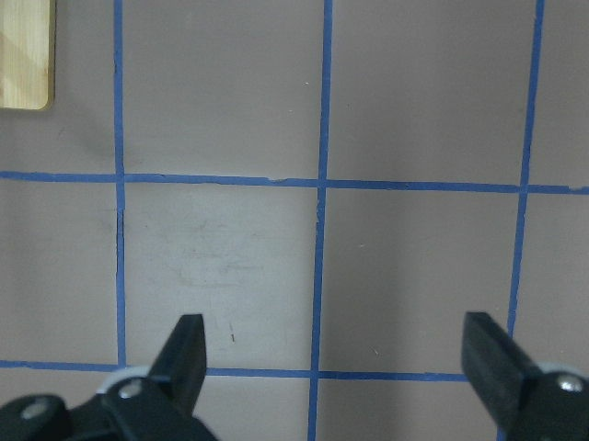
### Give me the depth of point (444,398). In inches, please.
20.5

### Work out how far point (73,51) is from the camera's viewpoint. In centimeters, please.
49.9

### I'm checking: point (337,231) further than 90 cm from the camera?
no

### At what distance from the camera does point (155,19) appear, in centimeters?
49.7

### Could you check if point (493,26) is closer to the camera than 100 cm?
yes

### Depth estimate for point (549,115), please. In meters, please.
0.505

